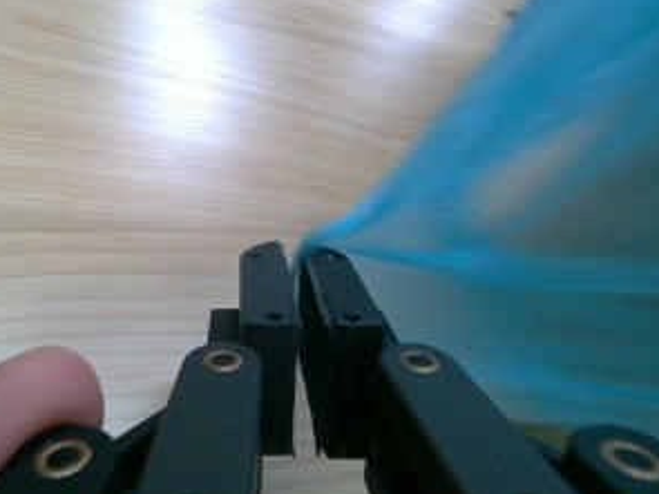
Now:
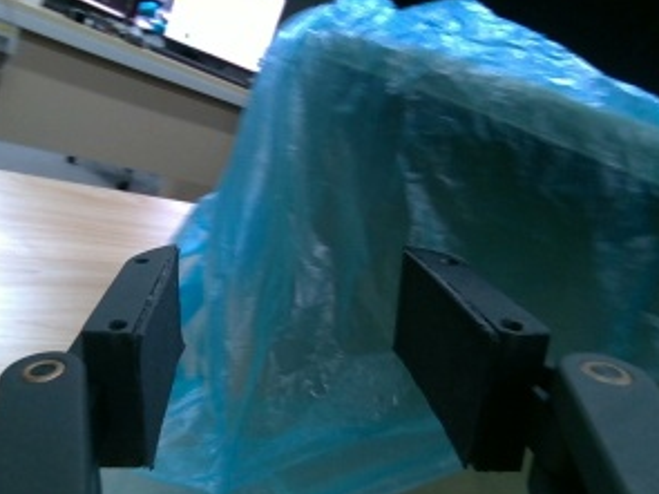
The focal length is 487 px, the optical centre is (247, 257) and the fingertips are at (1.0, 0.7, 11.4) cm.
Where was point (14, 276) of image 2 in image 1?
[260, 15]
